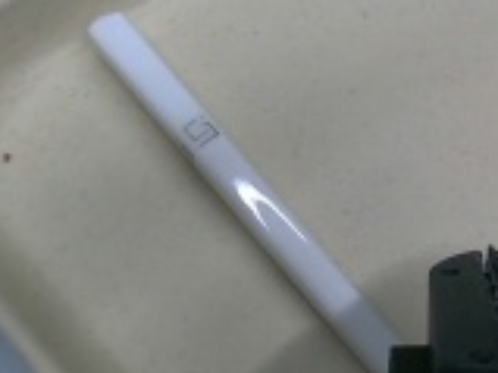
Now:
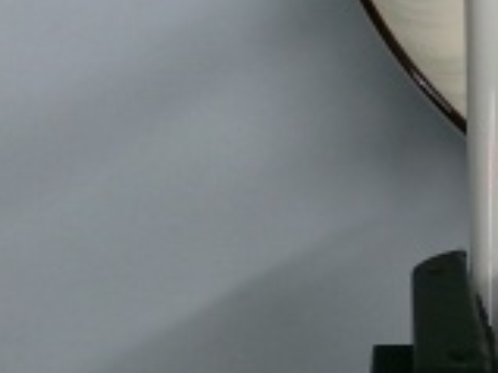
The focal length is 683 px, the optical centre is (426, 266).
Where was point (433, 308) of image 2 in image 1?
on the gripper
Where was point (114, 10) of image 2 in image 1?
out of view
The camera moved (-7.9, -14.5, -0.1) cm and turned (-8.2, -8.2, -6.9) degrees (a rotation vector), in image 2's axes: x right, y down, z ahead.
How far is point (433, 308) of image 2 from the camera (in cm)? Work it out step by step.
In image 1: it moves with the camera, so can't triangulate
Depth ≈ 8.8 cm
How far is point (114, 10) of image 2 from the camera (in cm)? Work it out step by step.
In image 1: out of view, so can't triangulate
Depth ≈ 15.1 cm
